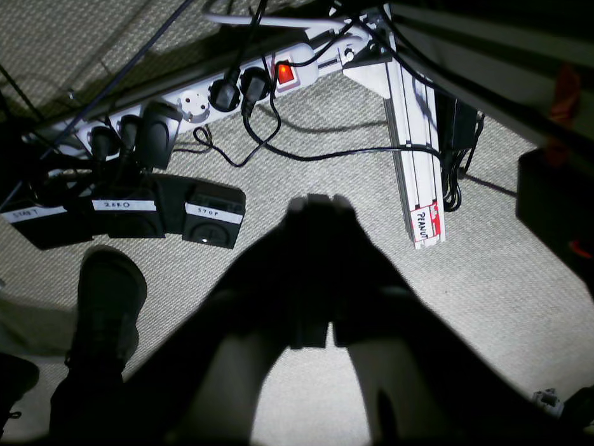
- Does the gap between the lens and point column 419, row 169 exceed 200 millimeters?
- Yes.
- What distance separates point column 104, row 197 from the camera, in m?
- Its depth is about 0.529 meters.
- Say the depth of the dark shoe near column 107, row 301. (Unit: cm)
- About 64.4 centimeters.
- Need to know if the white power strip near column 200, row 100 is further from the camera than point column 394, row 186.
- No.
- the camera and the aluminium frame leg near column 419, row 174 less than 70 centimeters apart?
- Yes.
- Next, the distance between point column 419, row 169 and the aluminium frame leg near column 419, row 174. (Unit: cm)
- Looks like 0.8 centimeters.
